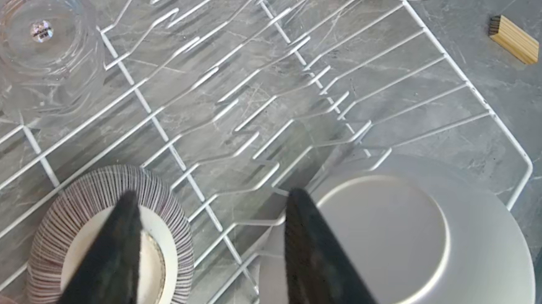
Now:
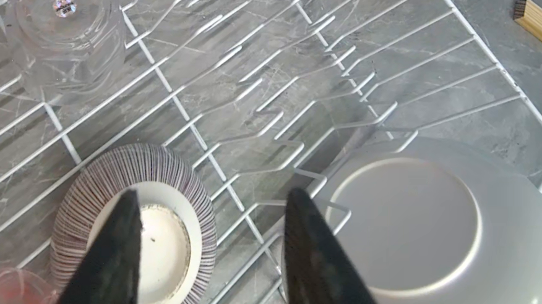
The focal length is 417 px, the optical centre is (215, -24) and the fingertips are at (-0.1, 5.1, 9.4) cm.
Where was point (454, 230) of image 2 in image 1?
[424, 247]
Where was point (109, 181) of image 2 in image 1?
[86, 204]
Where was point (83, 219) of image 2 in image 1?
[60, 242]
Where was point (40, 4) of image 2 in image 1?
[17, 29]
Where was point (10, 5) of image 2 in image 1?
out of view
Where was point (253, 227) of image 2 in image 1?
[231, 247]
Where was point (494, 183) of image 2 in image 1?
[463, 200]
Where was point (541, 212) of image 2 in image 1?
[507, 229]
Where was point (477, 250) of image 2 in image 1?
[445, 266]
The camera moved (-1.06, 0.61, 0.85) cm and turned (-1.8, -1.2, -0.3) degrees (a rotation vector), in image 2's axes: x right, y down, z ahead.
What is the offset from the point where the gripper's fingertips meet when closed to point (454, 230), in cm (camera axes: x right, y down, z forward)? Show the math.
Match in image 1: (424, 247)
Lens distortion: small
With the camera's turn undone = (424, 247) rotated by (1.8, 1.2, 0.3) degrees = (429, 233)
Shift in x = 429 - 454 = -25 px
Pixels from centre = 429 - 215 = 214 px
Depth = (focal length * move right - pixels from centre * move ahead) / shift = (417 * (-1.06) - 214 * 0.85) / (-25) = (-442.02 - 181.9) / (-25) = -623.92 / (-25) = 25.0 cm
Right of the camera ≈ 14.4 cm
Down from the camera ≈ 14.2 cm
From the fingertips = (right, down, depth) - fingertips = (14.4, 14.2, 25.0) - (-0.1, 5.1, 9.4) = (14.5, 9.1, 15.6) cm
Between the fingers? no
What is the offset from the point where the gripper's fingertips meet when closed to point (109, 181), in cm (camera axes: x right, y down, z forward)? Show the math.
Match in image 1: (86, 204)
Lens distortion: small
With the camera's turn undone = (86, 204) rotated by (1.8, 1.2, 0.3) degrees = (96, 185)
Shift in x = 96 - 109 = -13 px
Pixels from centre = 96 - 215 = -119 px
Depth = (focal length * move right - pixels from centre * move ahead) / shift = (417 * (-1.06) - (-119) * 0.85) / (-13) = (-442.02 - (-101.15)) / (-13) = -340.87 / (-13) = 26.2 cm
Right of the camera ≈ -6.6 cm
Down from the camera ≈ 12.0 cm
From the fingertips = (right, down, depth) - fingertips = (-6.6, 12.0, 26.2) - (-0.1, 5.1, 9.4) = (-6.5, 6.9, 16.8) cm
Between the fingers? no
